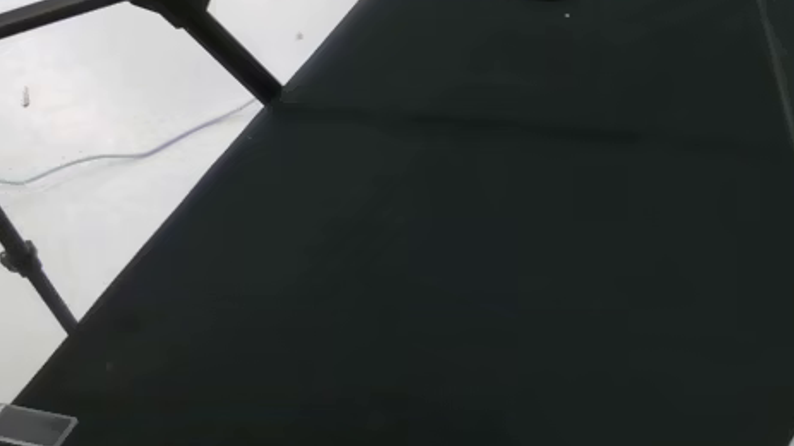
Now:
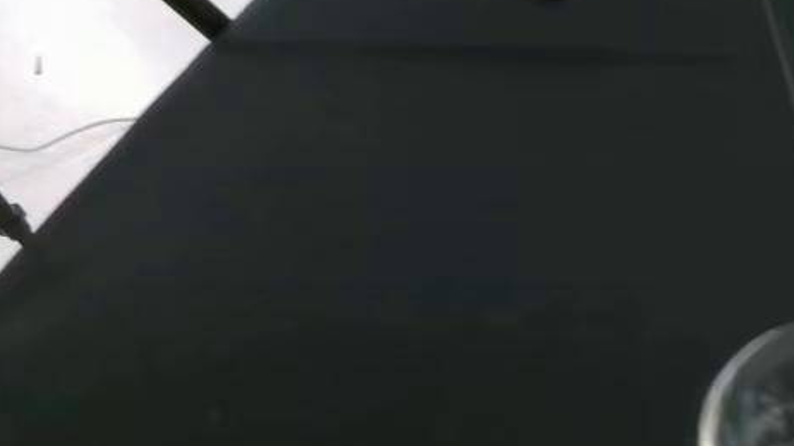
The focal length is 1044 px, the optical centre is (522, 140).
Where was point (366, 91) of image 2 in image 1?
[416, 160]
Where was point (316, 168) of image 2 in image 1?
[375, 231]
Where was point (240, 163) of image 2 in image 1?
[303, 223]
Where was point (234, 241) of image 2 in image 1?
[303, 296]
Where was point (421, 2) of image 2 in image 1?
[462, 77]
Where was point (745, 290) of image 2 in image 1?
[775, 358]
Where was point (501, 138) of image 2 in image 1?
[546, 209]
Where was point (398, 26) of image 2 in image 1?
[443, 99]
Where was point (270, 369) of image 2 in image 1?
[347, 417]
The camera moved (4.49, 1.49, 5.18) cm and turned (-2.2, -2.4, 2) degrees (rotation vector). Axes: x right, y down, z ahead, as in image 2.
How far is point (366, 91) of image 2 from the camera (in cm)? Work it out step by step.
In image 1: (416, 160)
Lens distortion: small
With the camera's turn undone = (416, 160) rotated by (2.2, 2.4, -2) degrees = (460, 123)
Shift in x = 460 - 366 = 94 px
Pixels from centre = 460 - 522 = -62 px
Depth = (focal length × move right - pixels from centre × move ahead) / shift = (1044 × 4.49 - (-62) × 5.18) / 94 = (4687.56 - (-321.16)) / 94 = 5008.72 / 94 = 53.3 cm
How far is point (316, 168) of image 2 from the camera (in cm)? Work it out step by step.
In image 1: (375, 231)
Lens distortion: small
With the camera's turn undone = (375, 231) rotated by (2.2, 2.4, -2) degrees = (422, 195)
Shift in x = 422 - 316 = 106 px
Pixels from centre = 422 - 522 = -100 px
Depth = (focal length × move right - pixels from centre × move ahead) / shift = (1044 × 4.49 - (-100) × 5.18) / 106 = (4687.56 - (-518)) / 106 = 5205.56 / 106 = 49.1 cm
